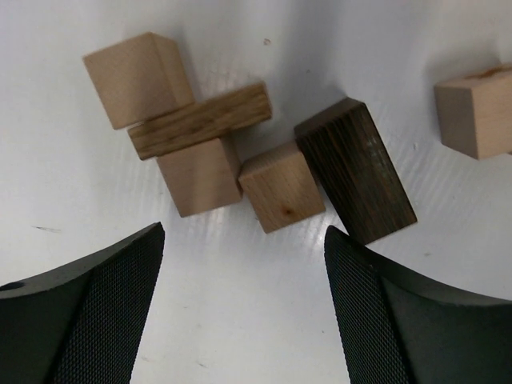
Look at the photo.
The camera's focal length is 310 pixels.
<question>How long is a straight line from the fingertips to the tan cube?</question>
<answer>Approximately 32 mm</answer>
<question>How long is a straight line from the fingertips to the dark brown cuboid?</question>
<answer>Approximately 59 mm</answer>
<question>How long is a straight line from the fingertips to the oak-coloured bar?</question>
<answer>Approximately 55 mm</answer>
